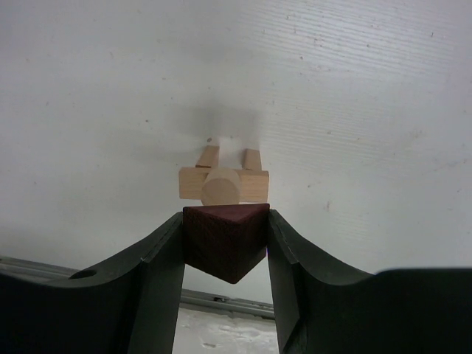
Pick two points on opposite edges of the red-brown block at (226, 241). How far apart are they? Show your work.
Physical size ≈ 3.4 cm
Edges: (226, 205), (226, 281)
Size in the image = 281 - 205 = 76 px
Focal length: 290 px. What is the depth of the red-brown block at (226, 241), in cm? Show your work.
Distance from the camera = focal length * physical size / size in the image = 290 * 3.4 / 76 = 13.0 cm
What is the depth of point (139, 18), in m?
0.282
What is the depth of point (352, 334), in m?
0.047
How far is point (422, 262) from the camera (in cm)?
36.2
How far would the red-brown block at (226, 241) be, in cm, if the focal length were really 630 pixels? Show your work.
Distance from the camera = focal length * physical size / size in the image = 630 * 3.4 / 76 = 28.2 cm
